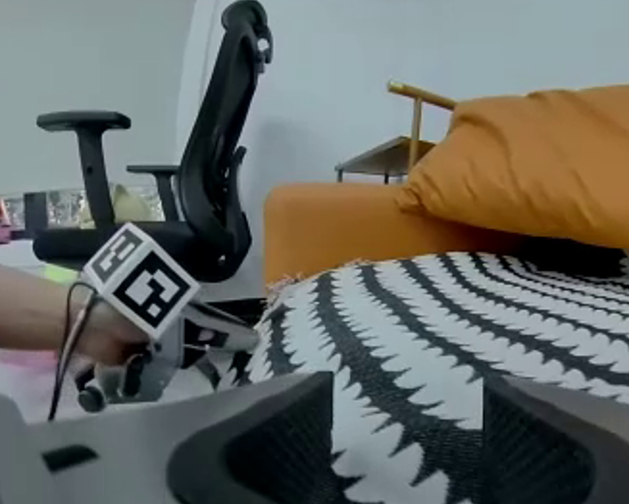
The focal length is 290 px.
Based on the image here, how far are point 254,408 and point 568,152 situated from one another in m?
0.447

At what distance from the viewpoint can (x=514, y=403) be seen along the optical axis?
6.2cm

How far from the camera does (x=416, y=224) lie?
480mm

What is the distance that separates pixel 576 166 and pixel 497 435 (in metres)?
0.382

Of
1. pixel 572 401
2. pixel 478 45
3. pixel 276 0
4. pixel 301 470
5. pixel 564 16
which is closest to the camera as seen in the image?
pixel 572 401

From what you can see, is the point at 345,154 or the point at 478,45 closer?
the point at 478,45

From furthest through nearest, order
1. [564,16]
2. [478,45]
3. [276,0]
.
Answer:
[276,0] → [478,45] → [564,16]

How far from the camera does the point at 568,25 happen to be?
1.444 feet

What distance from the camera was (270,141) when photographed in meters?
1.315

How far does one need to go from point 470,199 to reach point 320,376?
1.233ft

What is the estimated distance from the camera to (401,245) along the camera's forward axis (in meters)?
0.482

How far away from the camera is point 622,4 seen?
279 mm

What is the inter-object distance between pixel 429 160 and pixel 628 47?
1.894 ft

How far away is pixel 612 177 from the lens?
0.751 feet

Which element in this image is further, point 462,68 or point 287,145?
point 287,145

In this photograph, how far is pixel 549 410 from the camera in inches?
2.02

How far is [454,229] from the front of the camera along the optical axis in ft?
1.588

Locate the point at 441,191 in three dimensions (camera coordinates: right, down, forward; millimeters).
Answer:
(192, -95, 410)

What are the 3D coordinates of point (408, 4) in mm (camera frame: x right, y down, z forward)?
(417, -1354, 1219)

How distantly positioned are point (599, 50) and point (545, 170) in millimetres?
521

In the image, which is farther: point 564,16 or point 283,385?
point 564,16

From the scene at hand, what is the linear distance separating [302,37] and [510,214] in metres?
1.373

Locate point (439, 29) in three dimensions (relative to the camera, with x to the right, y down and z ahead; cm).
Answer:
(50.6, -103.5, 103.5)
